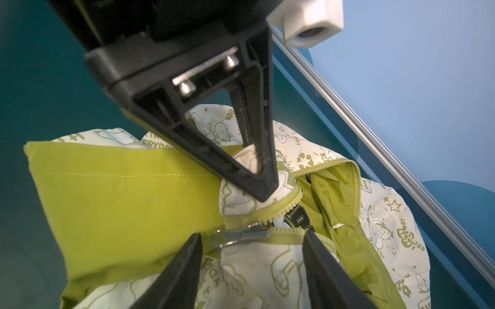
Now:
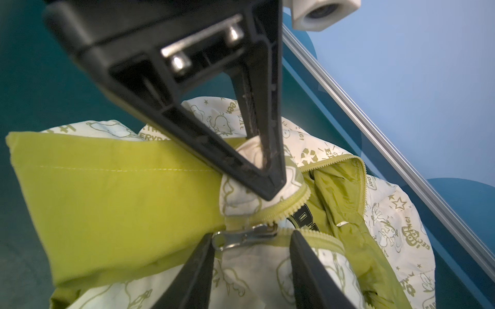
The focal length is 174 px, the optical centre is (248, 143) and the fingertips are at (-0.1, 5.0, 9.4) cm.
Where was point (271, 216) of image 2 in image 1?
[266, 216]
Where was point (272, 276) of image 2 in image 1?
[266, 271]
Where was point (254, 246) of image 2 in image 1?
[250, 243]
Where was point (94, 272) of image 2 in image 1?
[105, 268]
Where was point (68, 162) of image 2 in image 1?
[81, 168]
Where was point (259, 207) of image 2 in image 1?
[255, 207]
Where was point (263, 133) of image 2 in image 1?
[257, 142]
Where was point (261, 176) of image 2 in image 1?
[255, 180]
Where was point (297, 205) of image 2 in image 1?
[289, 206]
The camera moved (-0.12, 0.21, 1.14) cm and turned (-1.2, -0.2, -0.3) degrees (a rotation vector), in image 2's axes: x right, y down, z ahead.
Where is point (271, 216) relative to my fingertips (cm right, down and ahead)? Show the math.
Same point in image 1: (266, 216)
Lens distortion: small
Corrected for the turn = (266, 216) rotated by (1.2, 0.2, 0.3) degrees = (266, 212)
Disparity in x = 266 - 271 = -5 px, too small to triangulate
Depth by eye ≈ 9.0 cm
Right of the camera ≈ 1.2 cm
Down from the camera ≈ 3.5 cm
Offset = (right, down, depth) - fingertips = (1.2, 3.5, 9.0) - (-0.1, 5.0, 9.4) = (1.3, -1.5, -0.4) cm
Between the fingers? maybe
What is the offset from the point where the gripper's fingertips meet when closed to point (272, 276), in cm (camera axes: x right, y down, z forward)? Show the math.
Same point in image 1: (266, 271)
Lens distortion: small, but non-square pixels can throw off triangulation
Depth by eye ≈ 9.1 cm
Right of the camera ≈ 1.2 cm
Down from the camera ≈ 6.6 cm
Offset = (right, down, depth) - fingertips = (1.2, 6.6, 9.1) - (-0.1, 5.0, 9.4) = (1.3, 1.6, -0.3) cm
Between the fingers? maybe
